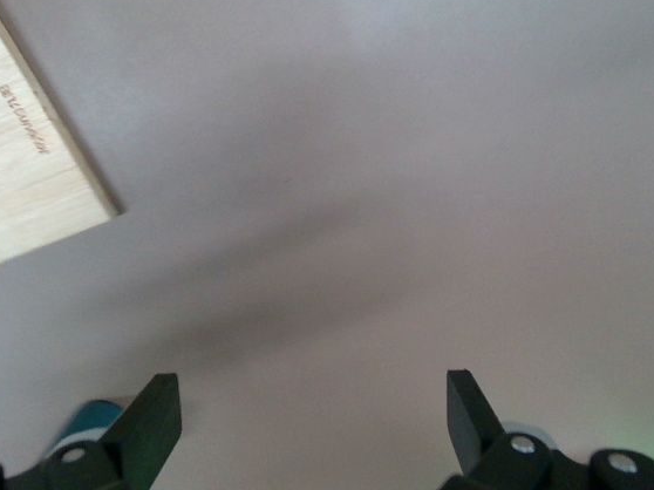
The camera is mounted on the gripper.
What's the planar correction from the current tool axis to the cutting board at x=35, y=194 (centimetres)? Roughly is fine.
left 30 centimetres; up 4 centimetres

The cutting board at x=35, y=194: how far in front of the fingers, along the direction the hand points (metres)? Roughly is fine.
0.31 metres

